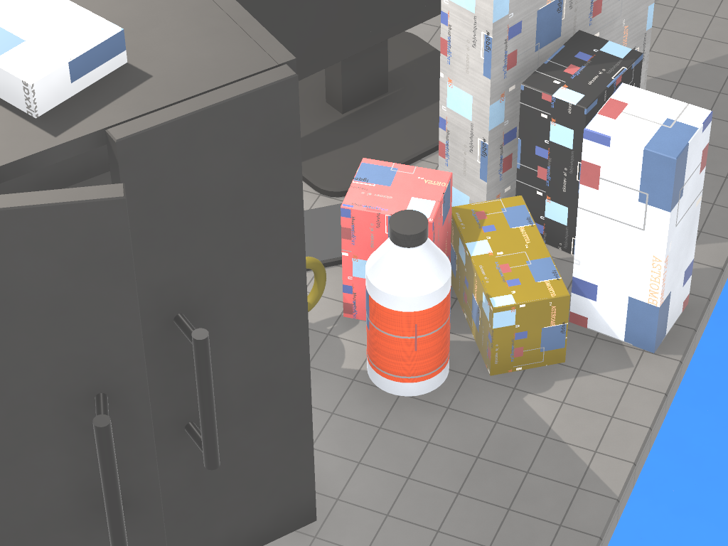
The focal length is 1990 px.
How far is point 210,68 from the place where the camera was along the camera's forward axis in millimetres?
1217

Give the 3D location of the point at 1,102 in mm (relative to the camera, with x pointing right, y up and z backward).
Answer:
(-218, 103, -1194)

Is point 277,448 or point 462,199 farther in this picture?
point 462,199

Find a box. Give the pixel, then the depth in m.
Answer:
(638, 215), 1.536 m

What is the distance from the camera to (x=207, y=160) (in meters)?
1.212

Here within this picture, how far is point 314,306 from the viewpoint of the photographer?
1.663m

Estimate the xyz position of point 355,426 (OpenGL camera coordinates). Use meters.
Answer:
(-0.007, -0.121, -1.558)

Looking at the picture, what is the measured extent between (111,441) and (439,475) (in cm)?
38.1

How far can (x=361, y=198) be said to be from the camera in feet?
5.187

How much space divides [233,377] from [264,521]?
15.5cm

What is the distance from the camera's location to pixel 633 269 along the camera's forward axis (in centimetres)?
157.2

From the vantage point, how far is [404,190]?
5.209ft

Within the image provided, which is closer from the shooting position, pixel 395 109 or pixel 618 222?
pixel 618 222

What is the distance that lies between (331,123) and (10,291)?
71.8cm

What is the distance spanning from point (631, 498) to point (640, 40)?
85.7cm

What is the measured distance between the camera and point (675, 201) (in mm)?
1518

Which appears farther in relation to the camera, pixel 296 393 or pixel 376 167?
pixel 376 167

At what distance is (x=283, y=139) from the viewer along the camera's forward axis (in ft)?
4.059
